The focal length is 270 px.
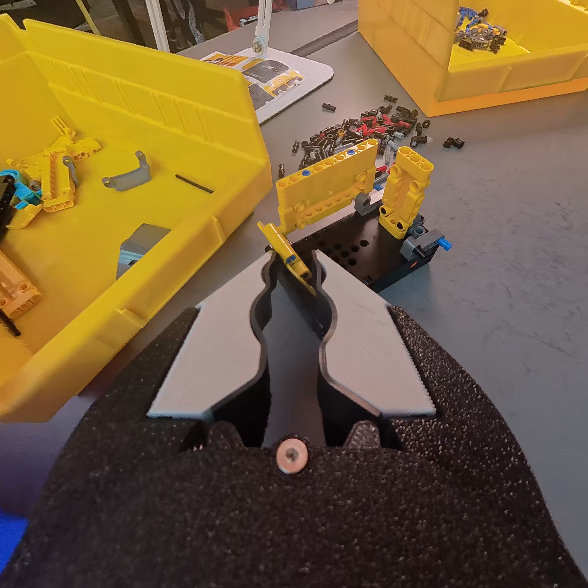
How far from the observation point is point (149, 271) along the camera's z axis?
158mm

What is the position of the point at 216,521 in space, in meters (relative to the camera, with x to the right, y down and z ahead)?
(-0.012, 0.036, 0.046)

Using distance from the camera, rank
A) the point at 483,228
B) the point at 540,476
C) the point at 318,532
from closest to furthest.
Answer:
the point at 318,532 < the point at 540,476 < the point at 483,228

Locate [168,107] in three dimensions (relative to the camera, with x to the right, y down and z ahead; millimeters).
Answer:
(-98, -148, 210)

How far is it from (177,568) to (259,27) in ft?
1.630

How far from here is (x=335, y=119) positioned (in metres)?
0.304

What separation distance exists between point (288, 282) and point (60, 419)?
0.161 meters

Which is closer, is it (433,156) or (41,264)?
(41,264)

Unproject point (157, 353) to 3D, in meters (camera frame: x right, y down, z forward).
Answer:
(-0.039, 0.016, 0.080)

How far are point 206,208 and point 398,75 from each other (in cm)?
32.2

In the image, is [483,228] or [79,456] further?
[483,228]

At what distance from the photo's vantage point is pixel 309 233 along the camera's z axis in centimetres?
22.1

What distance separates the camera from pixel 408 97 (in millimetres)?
314

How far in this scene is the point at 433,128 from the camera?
0.925 feet

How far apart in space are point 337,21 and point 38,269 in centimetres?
57.0

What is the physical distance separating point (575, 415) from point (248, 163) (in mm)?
256

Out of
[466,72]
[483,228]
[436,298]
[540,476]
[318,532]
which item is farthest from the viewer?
[466,72]

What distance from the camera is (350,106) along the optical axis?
31.4 cm

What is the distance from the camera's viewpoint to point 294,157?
0.907 ft

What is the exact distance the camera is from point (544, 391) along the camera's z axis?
6.18 inches

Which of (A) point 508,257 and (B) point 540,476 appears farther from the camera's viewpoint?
(A) point 508,257

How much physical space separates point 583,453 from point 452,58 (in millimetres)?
450

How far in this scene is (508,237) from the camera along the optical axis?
0.209 meters
